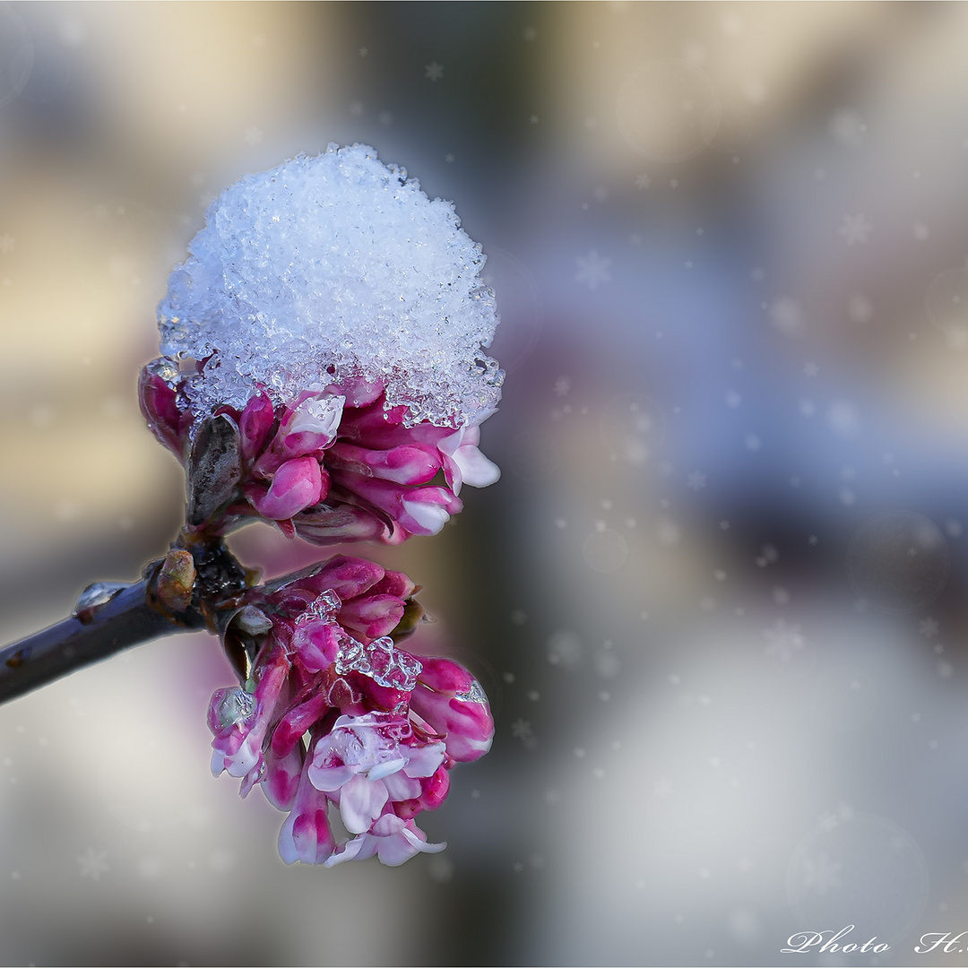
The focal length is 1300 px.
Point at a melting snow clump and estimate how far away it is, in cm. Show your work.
Location: (333, 292)
Opposite edges: (169, 279), (494, 308)
Size in pixels = sqrt((494 - 169)^2 + (308 - 279)^2) = 326 px
Real size: about 2.7 cm
Depth = focal length * real size / size in pixels = 1300 * 2.7 / 326 = 10.8 cm
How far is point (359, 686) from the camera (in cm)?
10.5
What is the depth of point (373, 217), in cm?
11.0
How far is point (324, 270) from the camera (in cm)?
10.7
